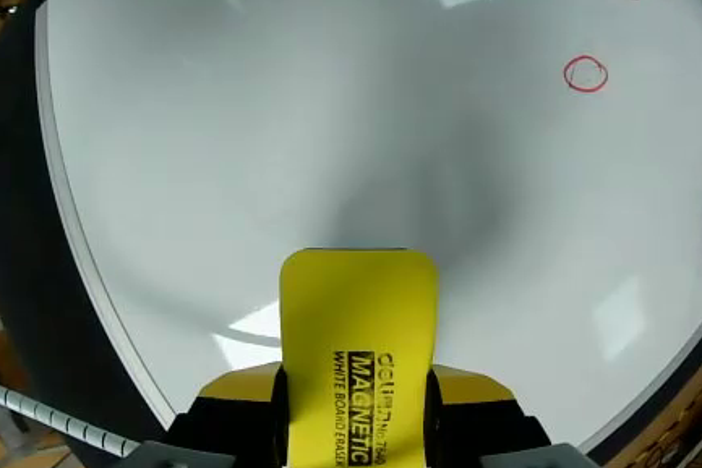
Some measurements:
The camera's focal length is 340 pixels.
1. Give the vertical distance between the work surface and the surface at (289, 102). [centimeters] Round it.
0cm.
